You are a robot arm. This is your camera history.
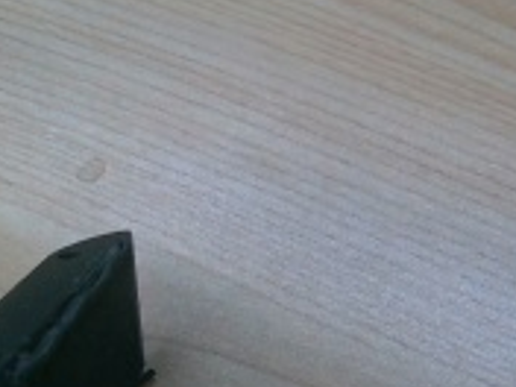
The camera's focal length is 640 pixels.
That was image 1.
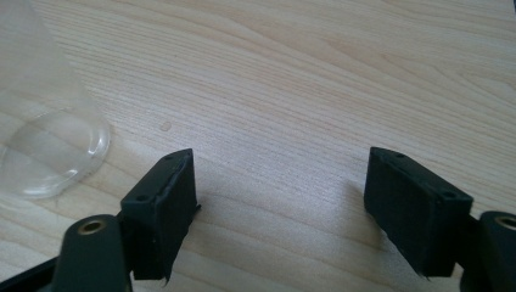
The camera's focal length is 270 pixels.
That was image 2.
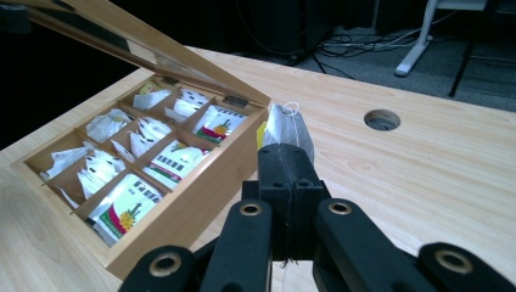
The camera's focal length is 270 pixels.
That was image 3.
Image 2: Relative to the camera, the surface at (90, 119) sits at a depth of 4.9in.
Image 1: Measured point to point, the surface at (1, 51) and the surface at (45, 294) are 3.4in apart.
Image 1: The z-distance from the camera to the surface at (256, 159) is 4.8in.
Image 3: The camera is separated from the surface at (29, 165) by 12.8in.
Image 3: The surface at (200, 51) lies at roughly 25.5in from the camera.
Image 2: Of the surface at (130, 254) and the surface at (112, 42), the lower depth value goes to the surface at (130, 254).
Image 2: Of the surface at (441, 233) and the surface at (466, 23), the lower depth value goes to the surface at (441, 233).
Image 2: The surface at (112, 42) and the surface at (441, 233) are 7.0in apart.
